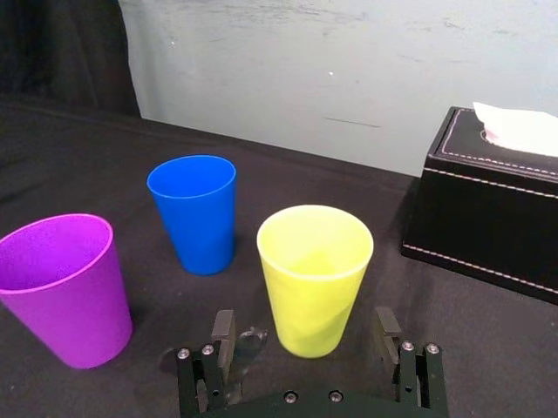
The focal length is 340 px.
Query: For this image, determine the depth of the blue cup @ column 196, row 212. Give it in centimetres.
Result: 23.2
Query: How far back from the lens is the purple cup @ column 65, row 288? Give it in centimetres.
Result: 16.5
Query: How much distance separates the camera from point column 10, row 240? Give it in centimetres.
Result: 19.1
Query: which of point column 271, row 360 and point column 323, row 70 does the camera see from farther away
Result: point column 323, row 70
